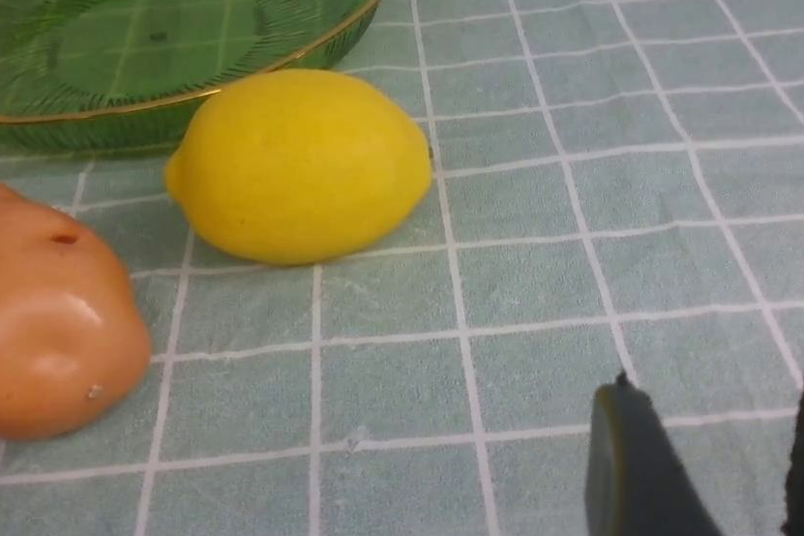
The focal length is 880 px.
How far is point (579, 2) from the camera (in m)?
0.434
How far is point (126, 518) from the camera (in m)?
0.246
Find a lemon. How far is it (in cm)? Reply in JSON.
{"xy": [300, 163], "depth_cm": 27.6}
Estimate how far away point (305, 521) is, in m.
0.240
